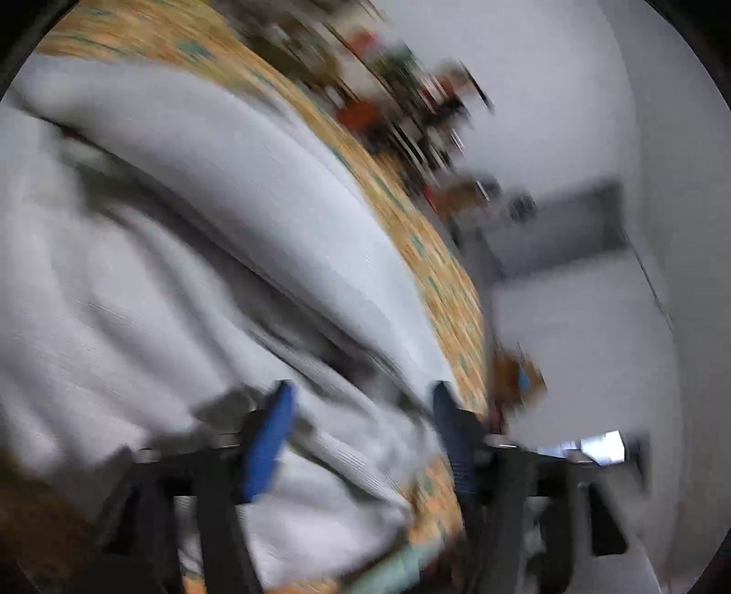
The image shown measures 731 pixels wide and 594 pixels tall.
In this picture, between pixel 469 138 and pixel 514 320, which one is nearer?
pixel 469 138

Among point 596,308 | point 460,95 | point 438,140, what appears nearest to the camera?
point 460,95

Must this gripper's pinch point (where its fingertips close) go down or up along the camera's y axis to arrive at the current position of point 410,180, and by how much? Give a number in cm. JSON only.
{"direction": "up", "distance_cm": 107.1}

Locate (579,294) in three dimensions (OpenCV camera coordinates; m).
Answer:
(2.594, -0.221, 2.723)

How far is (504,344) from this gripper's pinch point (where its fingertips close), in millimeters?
3432

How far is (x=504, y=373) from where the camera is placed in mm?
2772

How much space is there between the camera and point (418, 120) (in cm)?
158.9

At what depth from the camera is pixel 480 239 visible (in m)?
3.239

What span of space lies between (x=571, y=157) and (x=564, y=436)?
113.44 inches

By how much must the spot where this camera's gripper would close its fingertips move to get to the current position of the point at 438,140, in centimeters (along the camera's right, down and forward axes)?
(59.4, -142.8, 182.0)

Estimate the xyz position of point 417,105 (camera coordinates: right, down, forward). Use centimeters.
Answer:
(34.5, -135.6, 148.1)

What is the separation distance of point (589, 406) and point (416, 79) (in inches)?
133.60

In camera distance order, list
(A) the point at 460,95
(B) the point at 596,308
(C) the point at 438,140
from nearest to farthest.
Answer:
1. (A) the point at 460,95
2. (C) the point at 438,140
3. (B) the point at 596,308

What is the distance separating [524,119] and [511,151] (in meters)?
0.369

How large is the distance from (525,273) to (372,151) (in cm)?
281.6

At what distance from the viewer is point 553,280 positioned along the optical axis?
2.990 meters

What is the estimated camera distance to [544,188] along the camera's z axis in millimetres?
2384

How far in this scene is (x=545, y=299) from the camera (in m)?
2.985

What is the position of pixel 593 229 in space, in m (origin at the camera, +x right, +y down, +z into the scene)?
(2.904, -1.057, 2.629)

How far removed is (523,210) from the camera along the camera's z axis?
2586mm

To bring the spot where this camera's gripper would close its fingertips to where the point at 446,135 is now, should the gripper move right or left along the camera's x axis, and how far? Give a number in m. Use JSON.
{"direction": "right", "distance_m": 0.677}

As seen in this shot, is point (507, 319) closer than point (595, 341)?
No

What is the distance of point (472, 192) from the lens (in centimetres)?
235.2

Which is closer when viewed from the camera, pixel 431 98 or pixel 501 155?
pixel 431 98

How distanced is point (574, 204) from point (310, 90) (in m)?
2.938

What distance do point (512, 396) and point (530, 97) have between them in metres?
2.884

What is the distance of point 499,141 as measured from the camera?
2.036 metres
